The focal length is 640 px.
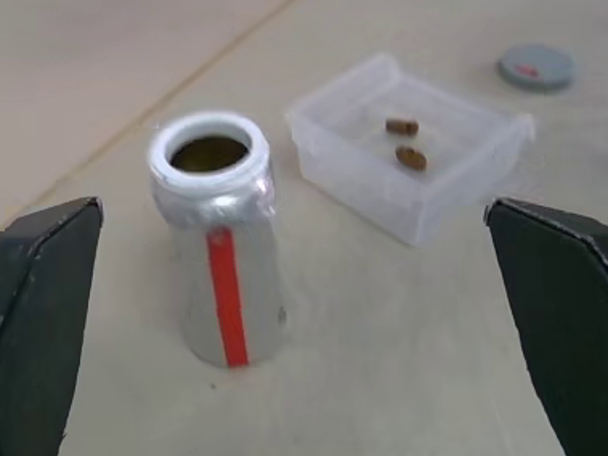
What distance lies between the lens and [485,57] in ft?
1.453

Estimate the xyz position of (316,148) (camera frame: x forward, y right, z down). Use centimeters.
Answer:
(33.7, 0.6, -4.3)

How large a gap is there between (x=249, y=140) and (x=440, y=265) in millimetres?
131

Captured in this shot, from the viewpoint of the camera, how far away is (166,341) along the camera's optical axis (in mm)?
288

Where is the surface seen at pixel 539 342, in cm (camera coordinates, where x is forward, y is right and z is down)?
(9.4, 3.3, 1.6)

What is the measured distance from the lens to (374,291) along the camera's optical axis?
30.8 centimetres

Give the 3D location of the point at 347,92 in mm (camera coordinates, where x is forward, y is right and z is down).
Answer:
(383, 26, -82)

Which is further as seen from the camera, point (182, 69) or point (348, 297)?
point (182, 69)

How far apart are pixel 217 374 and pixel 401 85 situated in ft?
0.735

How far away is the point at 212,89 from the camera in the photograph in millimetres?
428

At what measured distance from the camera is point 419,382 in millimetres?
274

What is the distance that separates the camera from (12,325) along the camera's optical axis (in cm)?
6.4

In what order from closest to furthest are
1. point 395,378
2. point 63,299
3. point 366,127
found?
point 63,299 < point 395,378 < point 366,127

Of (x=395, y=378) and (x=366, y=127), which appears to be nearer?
(x=395, y=378)

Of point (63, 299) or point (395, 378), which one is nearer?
point (63, 299)

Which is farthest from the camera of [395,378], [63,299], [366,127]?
[366,127]

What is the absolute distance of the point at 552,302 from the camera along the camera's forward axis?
90mm

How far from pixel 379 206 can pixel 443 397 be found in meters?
0.101

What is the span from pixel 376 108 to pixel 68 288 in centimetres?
33.9

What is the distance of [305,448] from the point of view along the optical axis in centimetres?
25.4

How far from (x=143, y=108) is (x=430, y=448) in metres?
0.279

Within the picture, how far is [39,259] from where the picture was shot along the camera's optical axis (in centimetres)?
7.3

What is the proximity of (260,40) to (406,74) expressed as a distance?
126 millimetres
